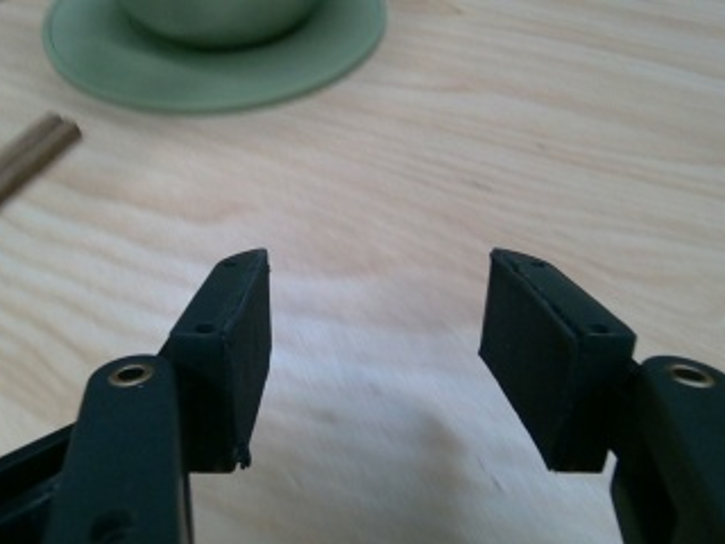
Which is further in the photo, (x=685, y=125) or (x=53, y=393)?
(x=685, y=125)

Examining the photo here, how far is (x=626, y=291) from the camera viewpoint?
0.500 feet

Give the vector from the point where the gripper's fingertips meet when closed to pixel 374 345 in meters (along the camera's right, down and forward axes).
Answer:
(0.000, 0.014, 0.025)

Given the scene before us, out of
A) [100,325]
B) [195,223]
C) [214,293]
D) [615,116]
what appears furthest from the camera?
[615,116]

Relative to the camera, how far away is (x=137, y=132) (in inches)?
7.23

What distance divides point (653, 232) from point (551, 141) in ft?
0.165

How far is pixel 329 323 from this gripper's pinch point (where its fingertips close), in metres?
0.032

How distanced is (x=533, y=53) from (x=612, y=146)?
65mm

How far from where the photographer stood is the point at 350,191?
0.561ft

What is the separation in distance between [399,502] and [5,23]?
0.271 metres

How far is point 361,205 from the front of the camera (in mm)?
167

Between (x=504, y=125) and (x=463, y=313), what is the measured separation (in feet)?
0.296

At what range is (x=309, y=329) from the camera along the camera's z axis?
13.9 cm

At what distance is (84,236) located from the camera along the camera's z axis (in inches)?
6.06

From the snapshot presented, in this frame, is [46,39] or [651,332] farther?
[46,39]

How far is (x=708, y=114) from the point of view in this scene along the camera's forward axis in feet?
0.675

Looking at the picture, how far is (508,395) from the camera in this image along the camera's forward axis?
0.095 m

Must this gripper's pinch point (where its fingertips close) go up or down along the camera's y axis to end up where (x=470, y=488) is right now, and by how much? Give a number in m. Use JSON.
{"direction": "down", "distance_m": 0.044}

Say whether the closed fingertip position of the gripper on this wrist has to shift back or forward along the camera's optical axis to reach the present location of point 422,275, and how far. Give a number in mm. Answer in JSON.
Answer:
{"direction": "forward", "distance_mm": 39}

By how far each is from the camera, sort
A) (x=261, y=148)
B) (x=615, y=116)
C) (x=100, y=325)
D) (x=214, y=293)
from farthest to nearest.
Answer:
(x=615, y=116), (x=261, y=148), (x=100, y=325), (x=214, y=293)

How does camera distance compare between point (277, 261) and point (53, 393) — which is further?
point (277, 261)

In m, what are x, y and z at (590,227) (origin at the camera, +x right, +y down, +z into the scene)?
(0.075, -0.015, 0.167)

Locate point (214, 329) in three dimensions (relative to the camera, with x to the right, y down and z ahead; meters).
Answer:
(-0.022, 0.009, 0.072)

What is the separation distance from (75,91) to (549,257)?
0.194 metres

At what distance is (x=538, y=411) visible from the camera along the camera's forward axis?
0.084 metres

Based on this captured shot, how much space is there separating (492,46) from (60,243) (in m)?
0.199

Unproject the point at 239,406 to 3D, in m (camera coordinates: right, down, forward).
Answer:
(-0.019, 0.021, 0.075)
